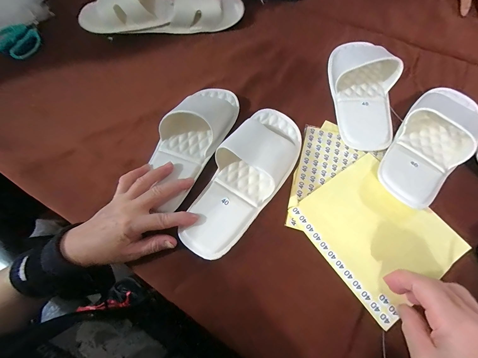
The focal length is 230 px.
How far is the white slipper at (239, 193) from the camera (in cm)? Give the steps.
Opposite edges: (288, 116), (186, 247)
Physical size across the line of sight ~ 22.5 cm
Apparent size = sqrt((288 - 186)**2 + (247 - 116)**2) = 166 px
Depth = focal length * physical size / apparent size = 230 * 22.5 / 166 = 31.2 cm
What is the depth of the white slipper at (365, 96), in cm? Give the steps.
Opposite edges: (364, 41), (364, 151)
Physical size across the line of sight ~ 18.1 cm
Apparent size = 151 - 41 = 110 px
Depth = focal length * physical size / apparent size = 230 * 18.1 / 110 = 37.8 cm
